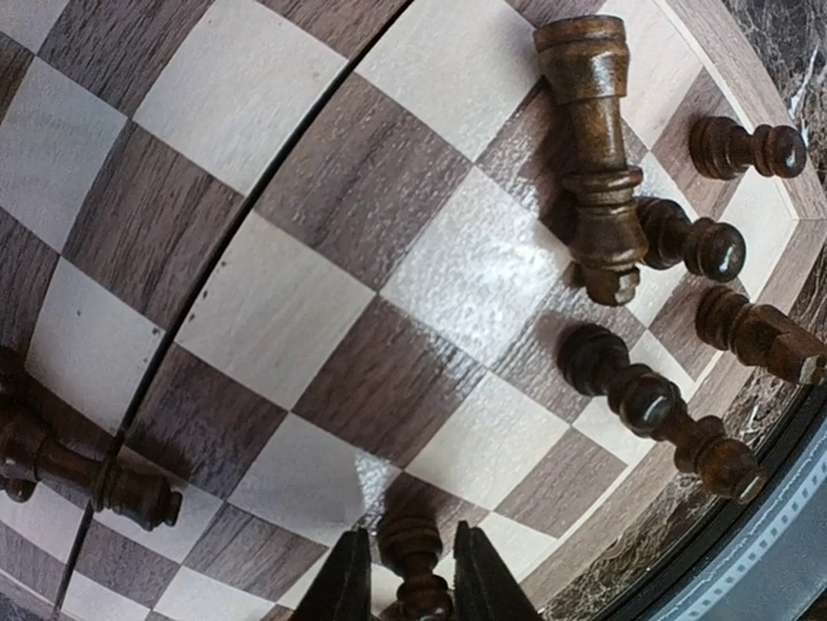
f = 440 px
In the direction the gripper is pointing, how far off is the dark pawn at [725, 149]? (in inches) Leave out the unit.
0.9
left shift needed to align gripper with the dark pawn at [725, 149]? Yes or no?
No.
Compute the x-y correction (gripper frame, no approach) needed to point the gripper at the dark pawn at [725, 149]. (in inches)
2.7 right, 3.5 up
